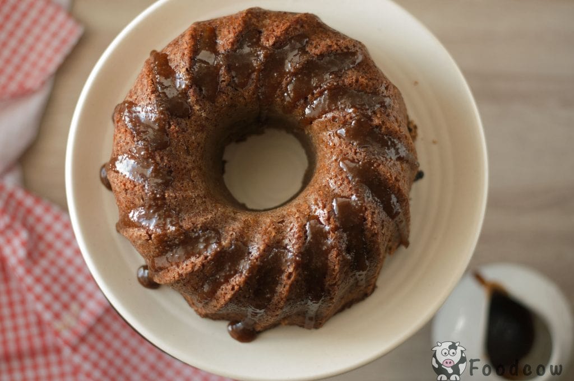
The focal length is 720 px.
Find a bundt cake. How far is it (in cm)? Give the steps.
Position in the image: (236, 106)
Opposite edges: (227, 17), (298, 325)
Span in pixels = √((298 − 227)² + (325 − 17)²) = 316 px
True span ≈ 23.0 cm
Distance = focal length × true span ÷ span in pixels = 720 × 23.0 ÷ 316 = 52.4 cm
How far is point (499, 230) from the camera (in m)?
0.67
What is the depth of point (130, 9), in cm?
68.3
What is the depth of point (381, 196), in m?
0.52
